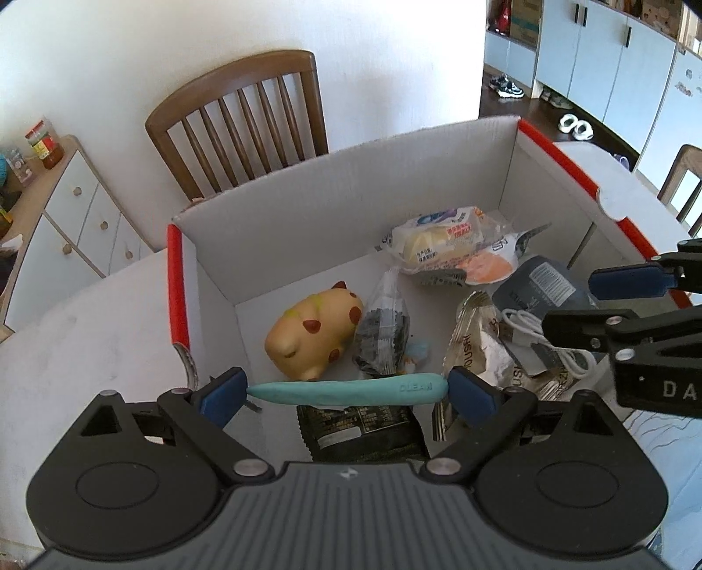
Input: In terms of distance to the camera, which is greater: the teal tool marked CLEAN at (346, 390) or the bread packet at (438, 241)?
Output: bread packet
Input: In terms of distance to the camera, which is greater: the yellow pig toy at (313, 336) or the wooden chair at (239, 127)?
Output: wooden chair
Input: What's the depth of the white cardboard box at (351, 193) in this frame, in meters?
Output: 0.226
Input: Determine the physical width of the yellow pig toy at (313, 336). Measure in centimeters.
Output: 4.6
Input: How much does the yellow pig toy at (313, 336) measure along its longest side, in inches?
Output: 2.9
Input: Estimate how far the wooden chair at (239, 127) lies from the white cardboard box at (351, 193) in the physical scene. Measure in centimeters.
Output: 72.9
